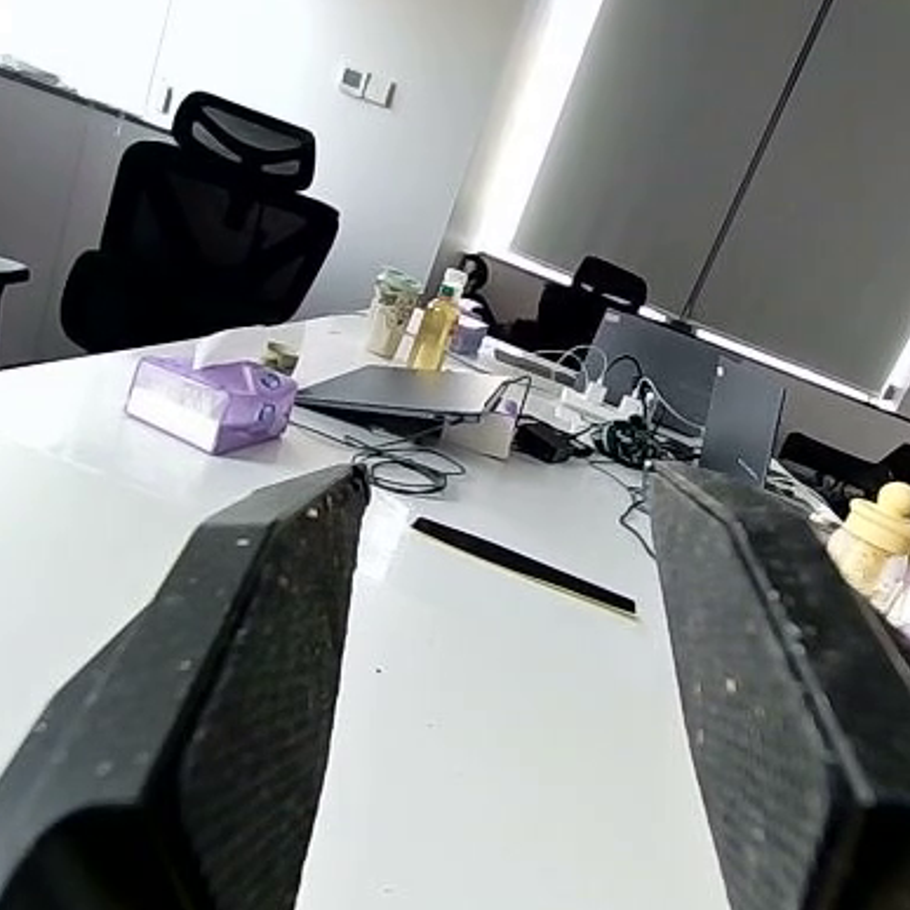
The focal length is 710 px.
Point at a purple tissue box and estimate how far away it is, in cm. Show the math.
Location: (224, 407)
Opposite edges: (208, 452), (213, 368)
Size in the image = sqrt((213 - 208)^2 + (452 - 368)^2) = 84 px
Real size: about 7.5 cm
Distance from the camera = focal length * real size / size in the image = 710 * 7.5 / 84 = 63.4 cm
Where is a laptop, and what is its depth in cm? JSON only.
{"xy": [748, 400], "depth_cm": 91.2}
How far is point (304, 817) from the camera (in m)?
0.075
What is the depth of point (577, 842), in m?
0.357
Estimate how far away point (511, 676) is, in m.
0.475
